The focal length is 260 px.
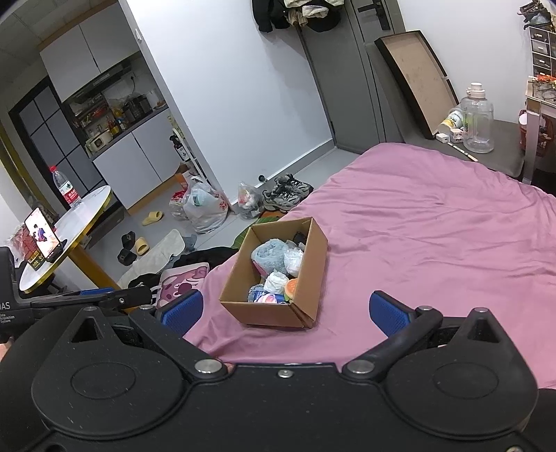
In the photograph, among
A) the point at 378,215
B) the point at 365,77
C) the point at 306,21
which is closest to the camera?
the point at 378,215

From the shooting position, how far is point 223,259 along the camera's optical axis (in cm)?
135.6

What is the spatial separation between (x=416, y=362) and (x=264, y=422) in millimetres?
41

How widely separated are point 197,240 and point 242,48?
1224 millimetres

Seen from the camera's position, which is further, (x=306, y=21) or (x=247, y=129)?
(x=247, y=129)

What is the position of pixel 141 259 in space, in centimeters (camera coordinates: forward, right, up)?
(165.2, -103.0, -20.4)

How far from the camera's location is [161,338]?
0.218ft

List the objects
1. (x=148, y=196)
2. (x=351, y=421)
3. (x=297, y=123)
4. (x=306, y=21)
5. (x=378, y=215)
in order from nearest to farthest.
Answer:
1. (x=351, y=421)
2. (x=378, y=215)
3. (x=306, y=21)
4. (x=297, y=123)
5. (x=148, y=196)

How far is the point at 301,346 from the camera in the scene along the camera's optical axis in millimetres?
426

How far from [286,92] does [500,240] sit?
1.500 metres

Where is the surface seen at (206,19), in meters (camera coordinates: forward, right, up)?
(1.033, -0.436, 1.172)

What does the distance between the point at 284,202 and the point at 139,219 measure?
1573 mm

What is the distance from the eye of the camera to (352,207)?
0.637m

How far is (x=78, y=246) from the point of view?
30.15 inches

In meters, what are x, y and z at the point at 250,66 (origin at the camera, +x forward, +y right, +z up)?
(1.309, -0.206, 0.969)

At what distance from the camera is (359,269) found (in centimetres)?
50.0

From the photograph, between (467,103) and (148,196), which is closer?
(467,103)

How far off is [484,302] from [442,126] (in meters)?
0.710

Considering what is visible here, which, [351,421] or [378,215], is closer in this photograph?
[351,421]

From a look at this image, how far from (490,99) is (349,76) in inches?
33.65

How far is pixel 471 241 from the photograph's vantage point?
42.8 centimetres

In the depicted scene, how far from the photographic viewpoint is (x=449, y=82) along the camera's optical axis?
837mm

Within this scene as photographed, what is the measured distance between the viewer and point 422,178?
61.1cm
